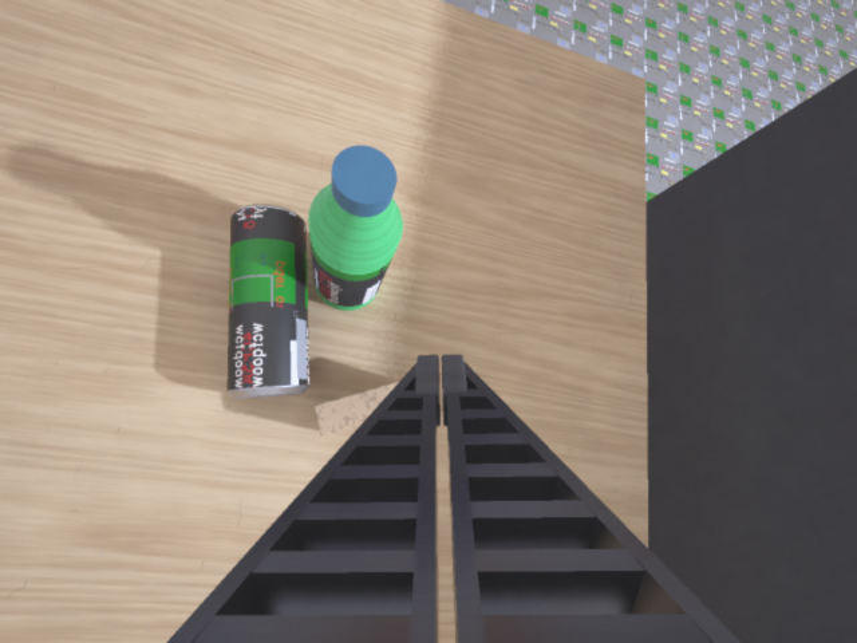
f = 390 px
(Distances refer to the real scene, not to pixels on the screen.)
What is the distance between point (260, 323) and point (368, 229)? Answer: about 10.7 centimetres
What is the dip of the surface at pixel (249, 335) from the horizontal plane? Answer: about 20°
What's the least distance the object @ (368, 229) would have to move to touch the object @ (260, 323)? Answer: about 0.4 centimetres
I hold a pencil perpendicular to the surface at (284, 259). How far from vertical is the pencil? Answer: about 29°
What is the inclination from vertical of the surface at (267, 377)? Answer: about 86°
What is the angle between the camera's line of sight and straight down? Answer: about 19°
